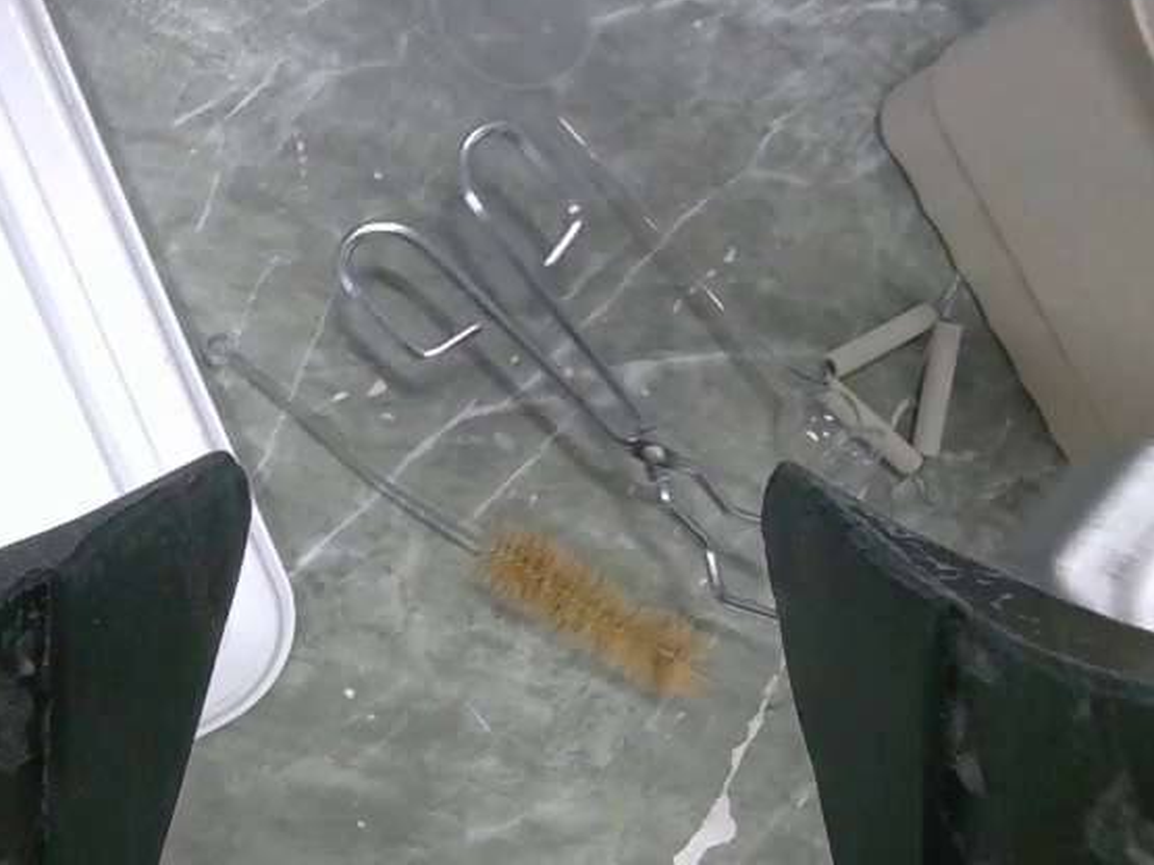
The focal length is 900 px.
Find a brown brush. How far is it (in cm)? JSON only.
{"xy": [641, 641], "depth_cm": 31.4}
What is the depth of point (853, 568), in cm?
10.6
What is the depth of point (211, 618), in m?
0.134
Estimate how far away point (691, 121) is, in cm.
34.4
